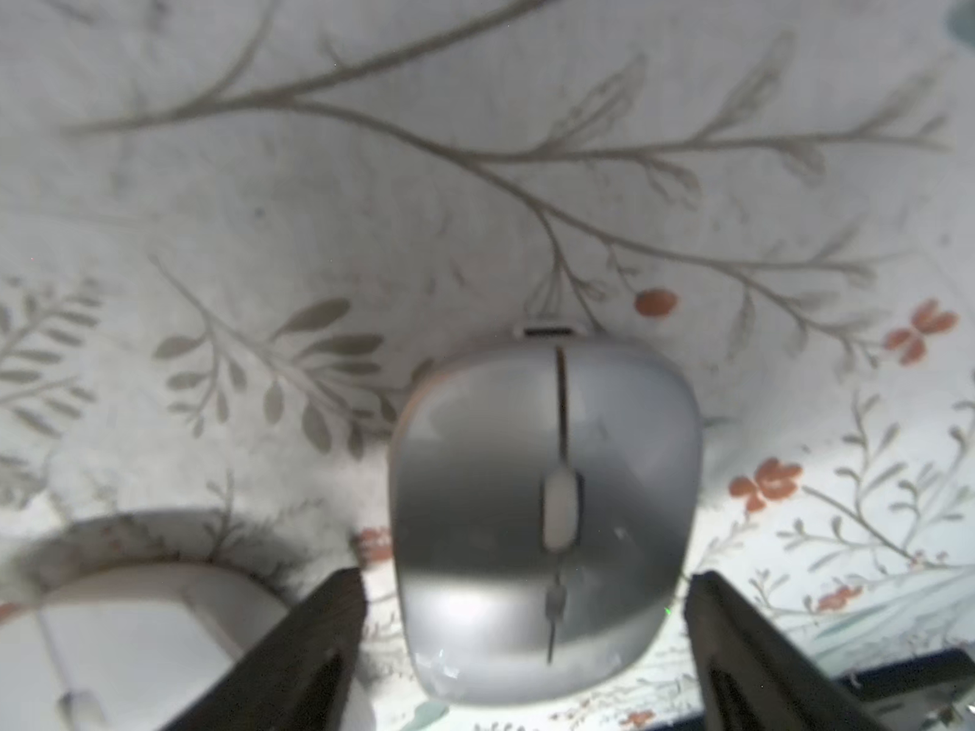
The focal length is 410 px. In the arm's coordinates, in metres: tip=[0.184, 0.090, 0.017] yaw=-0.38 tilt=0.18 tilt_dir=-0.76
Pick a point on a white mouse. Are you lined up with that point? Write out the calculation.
White mouse: pixel (121, 639)
Going straight down, the gripper lands at: (533, 592)
Error right in the image ≈ -0.083 m
Error up in the image ≈ 0.005 m (measured parallel to the ground, though from here the point appears below the landing spot)
Image right, in the arm's axes = (cos(yaw), sin(yaw)) = (cos(-0.38), sin(-0.38)) = (0.929, -0.371)
Image up, in the arm's axes = (-sin(yaw), cos(yaw)) = (0.371, 0.929)
Move = error right × image right + error up × image up = -0.083 × (0.929, -0.371) + 0.005 × (0.371, 0.929) = (-0.075, 0.035) m
Goal = tip + move = (0.184, 0.090) + (-0.075, 0.035) = (0.109, 0.125) m
Distance to move = √((-0.075)² + 0.035²) = 0.083 m
Lined up (within 0.02 m)? 0.083 ≥ 0.02, so no
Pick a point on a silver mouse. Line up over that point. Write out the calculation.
Silver mouse: pixel (546, 482)
Going straight down, the gripper lands at: (533, 592)
Error right in the image ≈ 0.002 m
Error up in the image ≈ 0.035 m
Image right, in the arm's axes = (cos(yaw), sin(yaw)) = (cos(-0.38), sin(-0.38)) = (0.929, -0.371)
Image up, in the arm's axes = (-sin(yaw), cos(yaw)) = (0.371, 0.929)
Move = error right × image right + error up × image up = 0.002 × (0.929, -0.371) + 0.035 × (0.371, 0.929) = (0.015, 0.032) m
Goal = tip + move = (0.184, 0.090) + (0.015, 0.032) = (0.199, 0.122) m
Distance to move = √(0.015² + 0.032²) = 0.035 m
Lined up already (within 0.02 m)? 0.035 ≥ 0.02, so no
